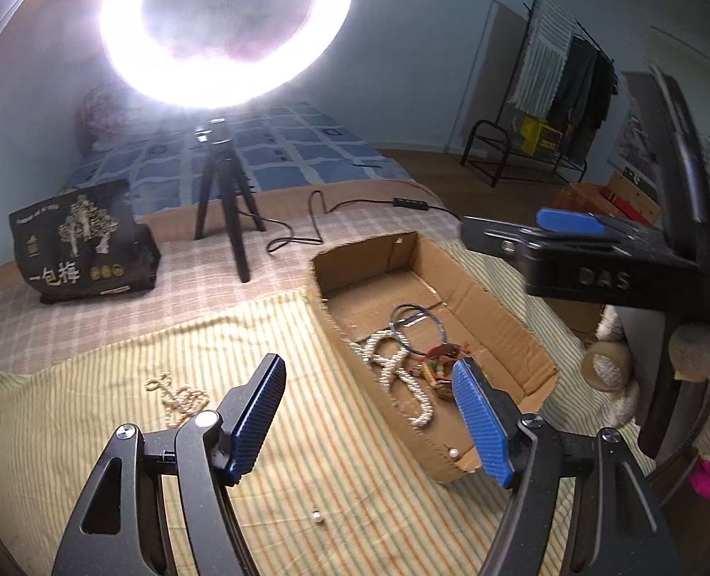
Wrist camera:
Seen from the camera, of the surface at (x=388, y=140) and the cardboard box at (x=501, y=312) the further one is the surface at (x=388, y=140).
The distance from the tripod at (x=226, y=206) to the cardboard box at (x=501, y=312) is 34.6 cm.
The tripod at (x=226, y=206) appears at a camera distance of 32.7 cm.
The Euclidean distance from the surface at (x=285, y=451) to the single pearl at (x=318, y=516) measures 6.4 cm.
The surface at (x=448, y=321) lies at roughly 35.7 cm from the camera.
In this image, the depth of the single pearl at (x=318, y=516) is roughly 18.7 cm.
The Euclidean distance from the surface at (x=329, y=446) to the surface at (x=353, y=529) measures 8.0 cm.
